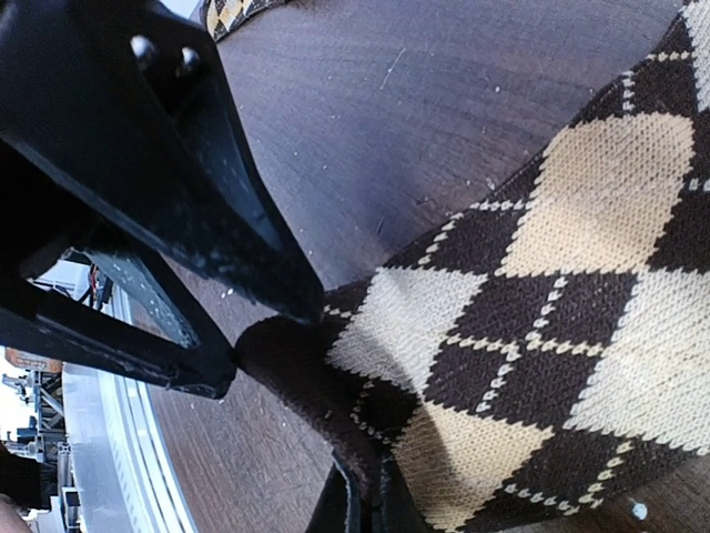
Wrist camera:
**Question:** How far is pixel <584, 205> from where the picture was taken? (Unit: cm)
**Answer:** about 6.9cm

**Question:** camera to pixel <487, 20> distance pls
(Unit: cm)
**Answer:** about 10.0cm

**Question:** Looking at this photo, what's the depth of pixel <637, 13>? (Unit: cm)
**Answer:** about 6.7cm

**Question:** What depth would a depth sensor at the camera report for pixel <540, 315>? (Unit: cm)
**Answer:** about 7.2cm

